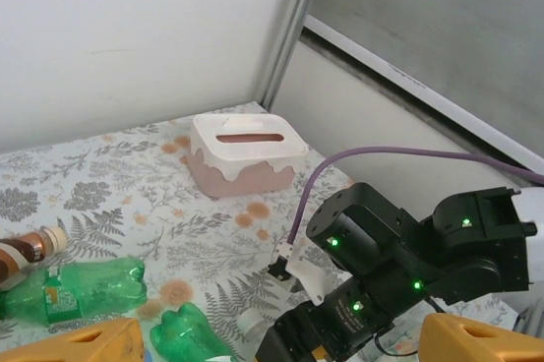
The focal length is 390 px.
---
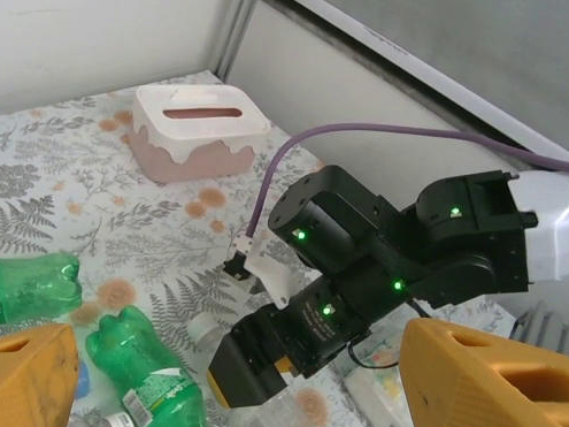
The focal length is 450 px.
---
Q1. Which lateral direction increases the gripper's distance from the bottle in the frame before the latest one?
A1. Right

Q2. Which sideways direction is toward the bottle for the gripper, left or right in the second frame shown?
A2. Left

